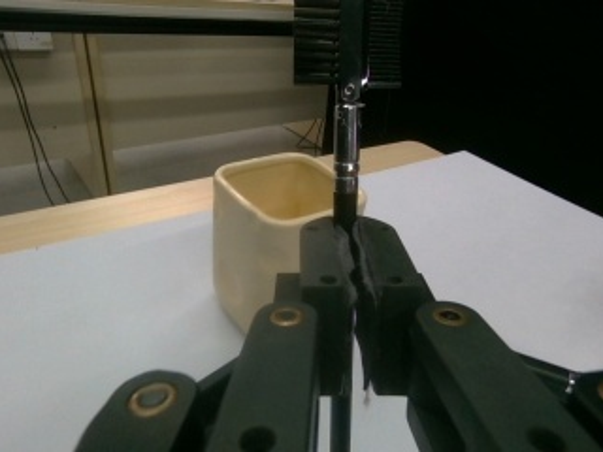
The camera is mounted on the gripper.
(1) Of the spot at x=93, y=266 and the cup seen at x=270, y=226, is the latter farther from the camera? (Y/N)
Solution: N
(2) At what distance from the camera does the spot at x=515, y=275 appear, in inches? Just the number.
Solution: 15.5
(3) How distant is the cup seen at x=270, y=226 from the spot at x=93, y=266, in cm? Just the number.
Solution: 18.9
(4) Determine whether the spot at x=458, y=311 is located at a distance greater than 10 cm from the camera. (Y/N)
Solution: N
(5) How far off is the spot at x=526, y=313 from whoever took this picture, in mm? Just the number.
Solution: 351
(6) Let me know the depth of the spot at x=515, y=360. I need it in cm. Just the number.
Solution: 6.1
